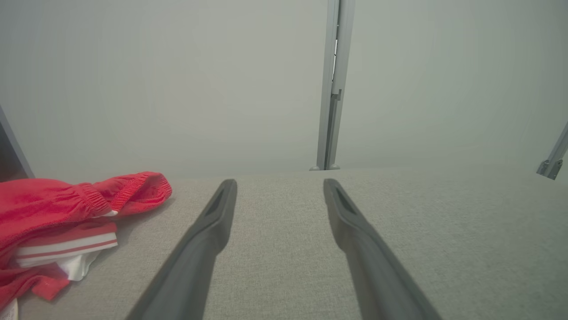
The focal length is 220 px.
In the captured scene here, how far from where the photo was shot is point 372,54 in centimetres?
64.7

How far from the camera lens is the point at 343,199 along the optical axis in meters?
0.091

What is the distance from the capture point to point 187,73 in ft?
1.981

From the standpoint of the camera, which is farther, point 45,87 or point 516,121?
point 516,121

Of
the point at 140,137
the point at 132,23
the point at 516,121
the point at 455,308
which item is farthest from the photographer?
the point at 516,121

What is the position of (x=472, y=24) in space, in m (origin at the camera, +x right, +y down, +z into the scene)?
(0.572, -0.394, 0.633)

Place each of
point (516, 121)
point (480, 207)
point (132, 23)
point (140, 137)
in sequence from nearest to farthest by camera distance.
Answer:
point (480, 207) → point (132, 23) → point (140, 137) → point (516, 121)

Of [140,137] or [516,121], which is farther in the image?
[516,121]

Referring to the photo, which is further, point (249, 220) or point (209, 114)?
point (209, 114)

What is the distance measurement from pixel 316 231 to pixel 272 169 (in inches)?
18.77

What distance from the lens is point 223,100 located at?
2.117 feet

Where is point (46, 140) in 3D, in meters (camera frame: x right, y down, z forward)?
(-0.714, -0.042, 0.623)

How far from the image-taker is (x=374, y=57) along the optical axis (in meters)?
0.651

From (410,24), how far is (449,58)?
175 mm

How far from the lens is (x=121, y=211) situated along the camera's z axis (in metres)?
0.279

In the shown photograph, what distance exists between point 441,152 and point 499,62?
1.125ft

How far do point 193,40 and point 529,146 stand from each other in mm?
1282

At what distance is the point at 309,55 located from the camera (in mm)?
626

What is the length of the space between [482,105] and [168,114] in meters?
1.039

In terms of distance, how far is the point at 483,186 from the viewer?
406mm

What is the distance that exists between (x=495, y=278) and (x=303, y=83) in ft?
1.895

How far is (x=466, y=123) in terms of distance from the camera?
76.5 centimetres

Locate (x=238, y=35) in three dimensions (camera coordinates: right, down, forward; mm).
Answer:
(-122, -318, 583)
